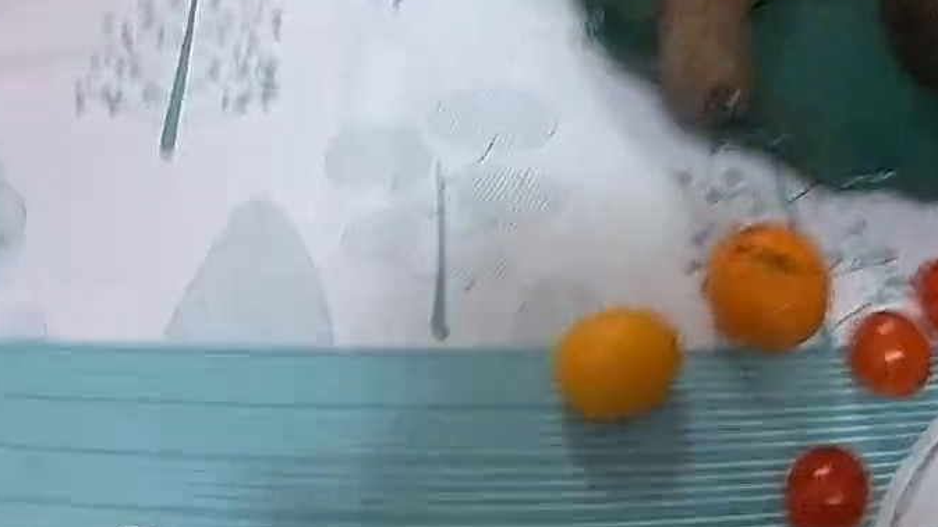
Does a 0.02m opening suffice to grasp the small orange seen at column 767, row 275 across its width? Write 1 for yes and 0 for no.
Answer:
0
Estimate the camera's range to the small orange seen at column 767, row 275. Answer in m.
Answer:
0.245
